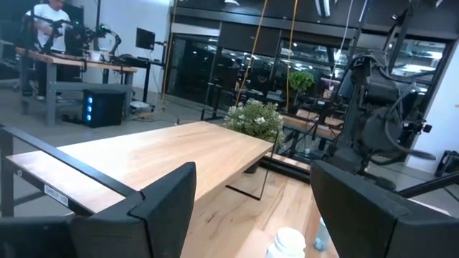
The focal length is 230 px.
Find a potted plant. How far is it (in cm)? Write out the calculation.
Location: (254, 119)
Endpoints: (229, 109), (283, 126)
Span in the image = √((283 - 229)² + (126 - 109)²) = 57 px
True span ≈ 16.5 cm
Depth = focal length · true span / span in the image = 230 · 16.5 / 57 = 66.6 cm
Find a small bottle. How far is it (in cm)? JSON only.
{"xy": [319, 247], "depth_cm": 43.4}
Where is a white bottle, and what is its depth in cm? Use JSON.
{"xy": [287, 247], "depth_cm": 30.8}
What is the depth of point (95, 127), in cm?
285.9
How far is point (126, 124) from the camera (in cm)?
321.7
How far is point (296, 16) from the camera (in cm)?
414.9
